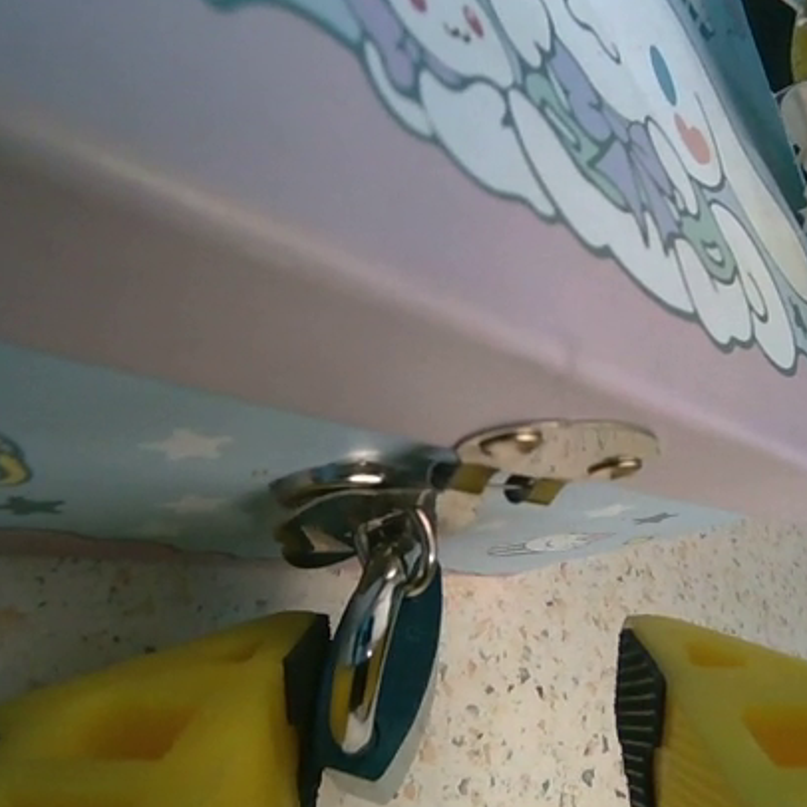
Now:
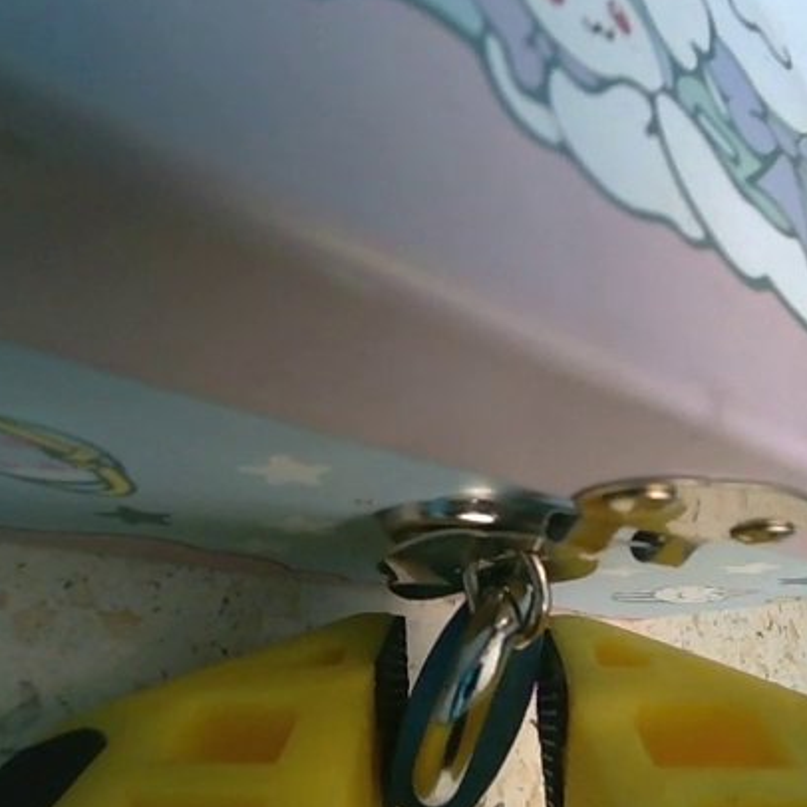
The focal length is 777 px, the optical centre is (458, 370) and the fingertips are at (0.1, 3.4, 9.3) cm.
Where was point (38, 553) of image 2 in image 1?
out of view
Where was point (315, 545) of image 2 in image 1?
[208, 524]
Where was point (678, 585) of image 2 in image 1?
[547, 534]
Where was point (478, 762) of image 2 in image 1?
[386, 703]
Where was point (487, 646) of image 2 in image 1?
[379, 596]
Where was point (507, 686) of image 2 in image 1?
[405, 633]
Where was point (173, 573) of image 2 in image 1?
[57, 566]
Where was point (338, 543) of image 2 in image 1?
[232, 519]
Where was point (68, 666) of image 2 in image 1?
out of view
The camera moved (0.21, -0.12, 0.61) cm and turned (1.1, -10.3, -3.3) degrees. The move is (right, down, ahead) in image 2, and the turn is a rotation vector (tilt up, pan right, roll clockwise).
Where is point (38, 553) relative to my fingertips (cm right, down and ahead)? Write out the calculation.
Same point in image 1: out of view, so can't triangulate
Estimated depth ≈ 8.3 cm
Right of the camera = (x - centre x) * depth / focal length = (38 - 458) * 8.3 / 777 = -4.5 cm
Down from the camera = (y - centre y) * depth / focal length = (553 - 370) * 8.3 / 777 = 2.0 cm
From the fingertips = (right, down, depth) - fingertips = (-4.5, 2.0, 8.3) - (0.1, 3.4, 9.3) = (-4.6, -1.4, -1.0) cm
Between the fingers? maybe
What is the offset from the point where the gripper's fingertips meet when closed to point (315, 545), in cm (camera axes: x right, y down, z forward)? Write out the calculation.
Same point in image 1: (208, 524)
Lens distortion: small
Without the rotation = (208, 524) rotated by (-1.1, 10.3, 3.3) degrees = (346, 523)
Shift in x = 346 - 315 = 31 px
Pixels from centre = 346 - 458 = -112 px
Depth = (focal length * move right - pixels from centre * move ahead) / shift = (777 * 0.21 - (-112) * 0.61) / 31 = (163.17 - (-68.32)) / 31 = 231.49 / 31 = 7.5 cm
Right of the camera = (x - centre x) * depth / focal length = (315 - 458) * 7.5 / 777 = -1.4 cm
Down from the camera = (y - centre y) * depth / focal length = (545 - 370) * 7.5 / 777 = 1.7 cm
From the fingertips = (right, down, depth) - fingertips = (-1.4, 1.7, 7.5) - (0.1, 3.4, 9.3) = (-1.5, -1.7, -1.8) cm
Between the fingers? no
